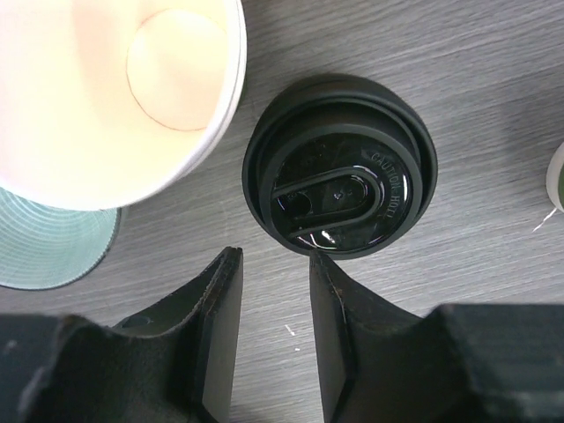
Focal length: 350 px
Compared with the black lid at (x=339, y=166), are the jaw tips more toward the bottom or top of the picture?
The jaw tips are nearer the bottom of the picture than the black lid at (x=339, y=166).
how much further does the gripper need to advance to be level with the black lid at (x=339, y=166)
Around 1 inch.
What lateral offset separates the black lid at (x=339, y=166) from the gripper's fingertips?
1 inch to the right.
